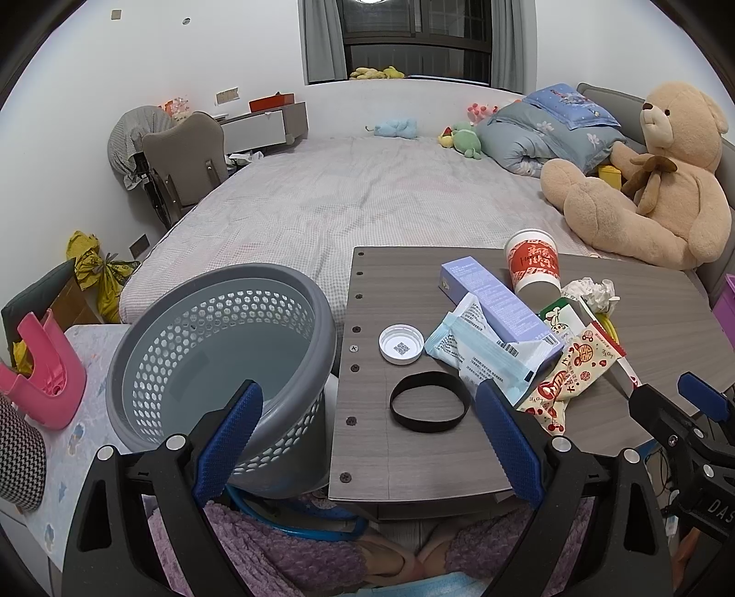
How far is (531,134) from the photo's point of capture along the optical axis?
2.917ft

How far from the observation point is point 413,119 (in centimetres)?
137.5

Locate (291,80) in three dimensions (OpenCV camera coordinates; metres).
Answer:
(-0.468, -1.418, 1.233)

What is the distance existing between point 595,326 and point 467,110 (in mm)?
1735

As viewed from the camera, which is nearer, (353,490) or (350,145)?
(353,490)

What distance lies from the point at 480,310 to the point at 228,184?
3.695 ft

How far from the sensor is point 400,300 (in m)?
0.304

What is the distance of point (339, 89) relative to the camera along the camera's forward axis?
1296mm

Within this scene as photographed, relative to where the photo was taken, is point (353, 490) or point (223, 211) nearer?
point (353, 490)

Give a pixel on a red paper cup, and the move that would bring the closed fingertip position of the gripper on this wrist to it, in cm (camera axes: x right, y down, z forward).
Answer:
(533,267), offset (17.2, -8.3, 12.6)

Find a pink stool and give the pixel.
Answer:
(42,372)

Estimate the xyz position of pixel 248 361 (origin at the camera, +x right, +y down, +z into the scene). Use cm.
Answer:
(-18.6, 7.5, 40.4)

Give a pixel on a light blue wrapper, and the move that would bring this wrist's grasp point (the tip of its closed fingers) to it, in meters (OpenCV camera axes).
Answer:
(478,354), offset (0.084, -0.003, 0.074)

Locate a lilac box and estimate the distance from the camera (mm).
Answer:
[492,299], 254 mm

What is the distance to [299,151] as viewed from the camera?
4.135 feet

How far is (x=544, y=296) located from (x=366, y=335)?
7.49 inches

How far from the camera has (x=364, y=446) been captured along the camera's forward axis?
7.65 inches

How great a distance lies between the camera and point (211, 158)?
40.62 inches

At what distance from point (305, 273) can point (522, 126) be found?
1.227 metres

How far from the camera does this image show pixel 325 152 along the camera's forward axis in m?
1.191

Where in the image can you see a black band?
(430, 409)

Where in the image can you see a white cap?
[401,345]

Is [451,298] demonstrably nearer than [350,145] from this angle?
Yes
